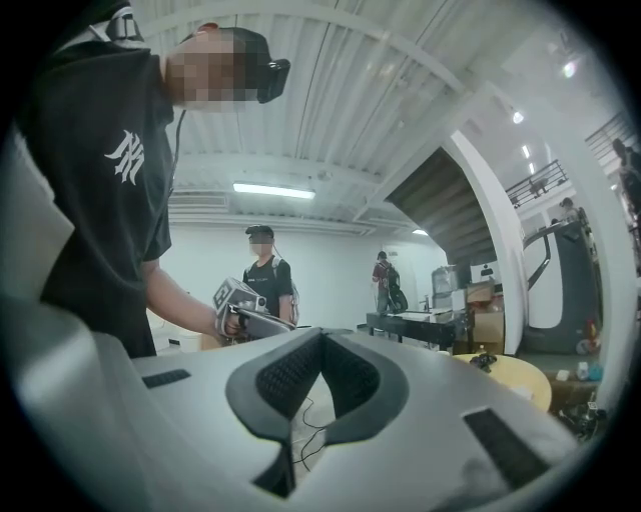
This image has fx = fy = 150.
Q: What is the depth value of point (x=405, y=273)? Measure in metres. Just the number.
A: 3.83
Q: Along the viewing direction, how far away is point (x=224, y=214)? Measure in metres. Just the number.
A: 2.65
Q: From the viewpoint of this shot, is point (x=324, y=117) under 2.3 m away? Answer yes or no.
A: Yes
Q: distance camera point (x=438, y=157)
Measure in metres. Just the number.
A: 1.51
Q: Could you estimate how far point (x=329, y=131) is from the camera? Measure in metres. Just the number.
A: 1.49
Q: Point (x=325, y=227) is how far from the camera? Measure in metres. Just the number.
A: 3.15
